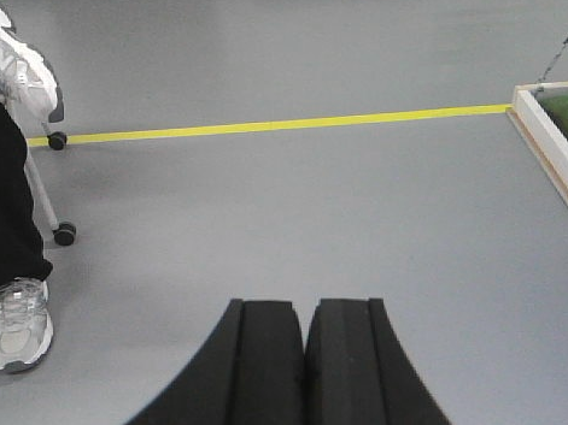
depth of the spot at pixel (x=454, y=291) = 132.2 centimetres
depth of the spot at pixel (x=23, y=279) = 130.4 centimetres
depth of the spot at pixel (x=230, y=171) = 178.8 centimetres
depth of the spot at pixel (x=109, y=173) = 183.6 centimetres
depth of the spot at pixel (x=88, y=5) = 313.1 centimetres
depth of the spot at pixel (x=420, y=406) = 10.4 centimetres
